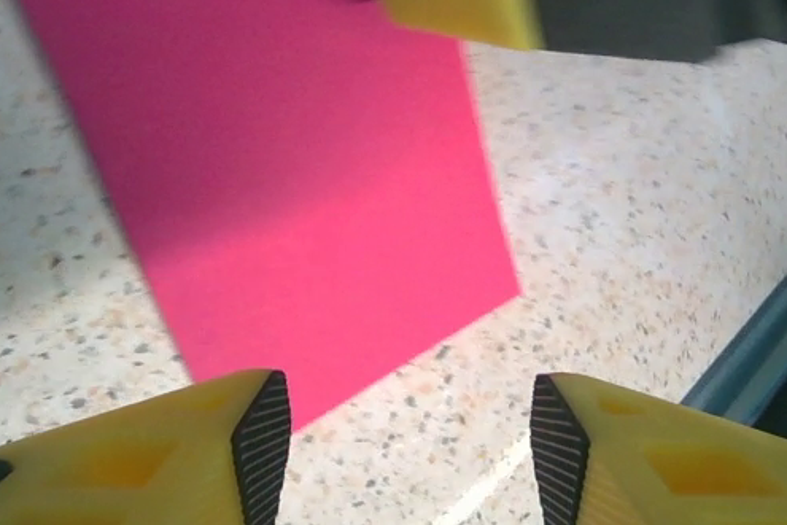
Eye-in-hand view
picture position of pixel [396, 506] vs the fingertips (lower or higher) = lower
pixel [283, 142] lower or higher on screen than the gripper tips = higher
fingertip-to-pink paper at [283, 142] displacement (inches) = left by 1, up by 0 and forward by 3
